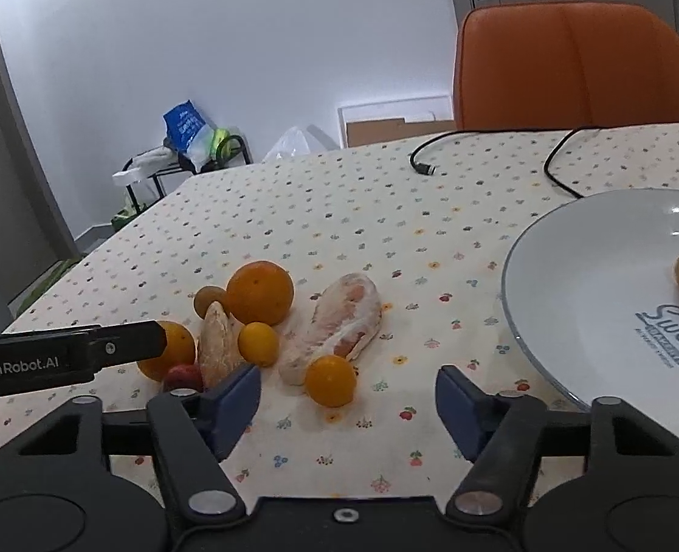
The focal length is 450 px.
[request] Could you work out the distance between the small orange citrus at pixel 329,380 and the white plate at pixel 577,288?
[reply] About 5.7 in.
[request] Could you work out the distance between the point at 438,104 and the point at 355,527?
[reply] About 68.6 in.
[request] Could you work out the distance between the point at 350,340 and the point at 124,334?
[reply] About 4.6 in.
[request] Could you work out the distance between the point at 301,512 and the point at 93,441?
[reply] About 1.6 in.
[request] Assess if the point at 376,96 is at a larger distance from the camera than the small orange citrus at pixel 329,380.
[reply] Yes.
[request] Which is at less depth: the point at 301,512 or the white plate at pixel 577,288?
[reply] The point at 301,512.
